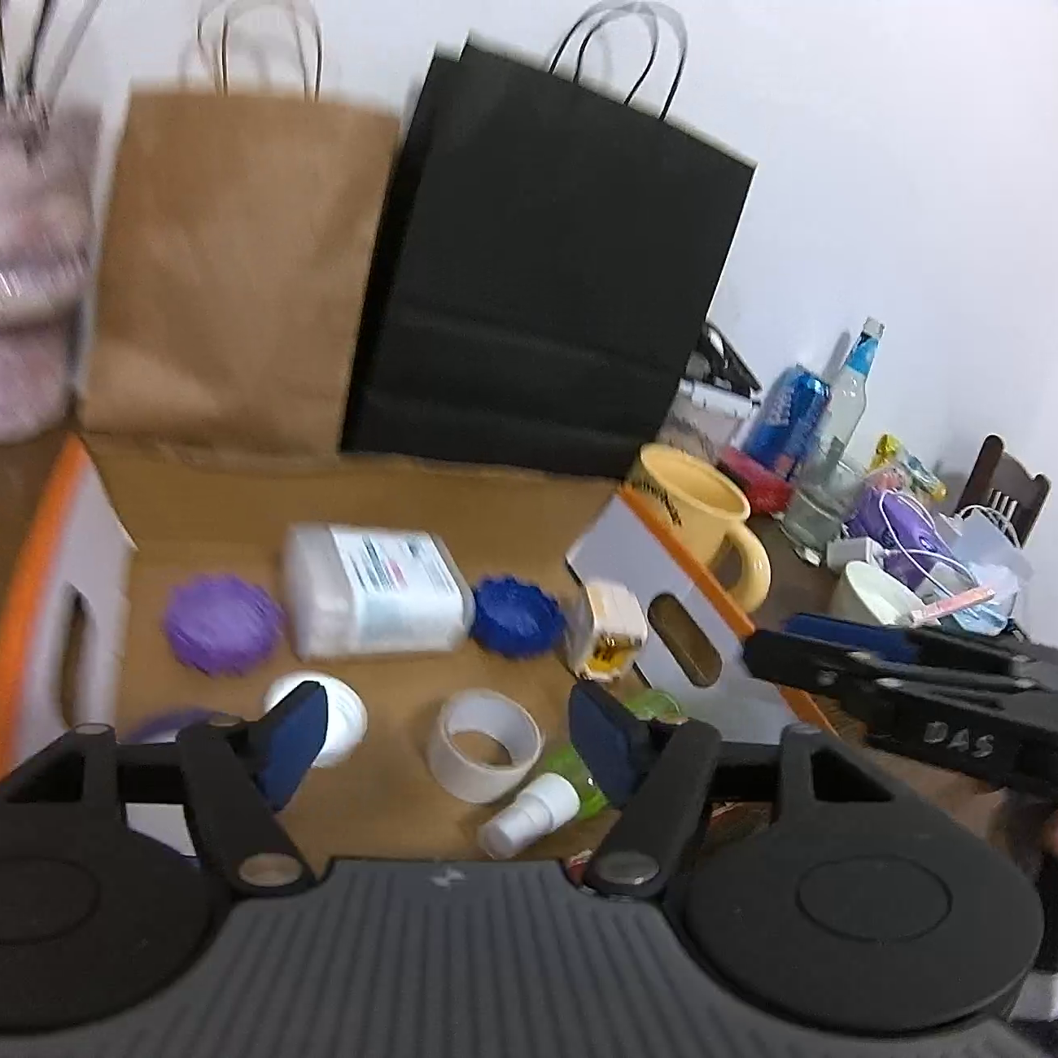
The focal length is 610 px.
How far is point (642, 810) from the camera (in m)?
0.072
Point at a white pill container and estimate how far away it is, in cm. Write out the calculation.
Pixel: (373, 591)
Endpoints: (287, 594), (466, 582)
Apparent span = sqrt((466 - 287)^2 + (594 - 582)^2) = 179 px
True span: about 8.9 cm
Depth = focal length * true span / apparent span = 610 * 8.9 / 179 = 30.3 cm
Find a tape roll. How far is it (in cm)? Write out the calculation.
Pixel: (484, 741)
Endpoints: (435, 717), (527, 776)
Apparent span = sqrt((527 - 435)^2 + (776 - 717)^2) = 109 px
True span: about 4.6 cm
Depth = focal length * true span / apparent span = 610 * 4.6 / 109 = 25.7 cm
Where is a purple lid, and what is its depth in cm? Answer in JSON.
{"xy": [222, 623], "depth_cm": 26.0}
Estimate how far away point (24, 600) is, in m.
0.173
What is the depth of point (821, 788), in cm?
7.9
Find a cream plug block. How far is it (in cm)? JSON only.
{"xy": [609, 636], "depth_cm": 31.2}
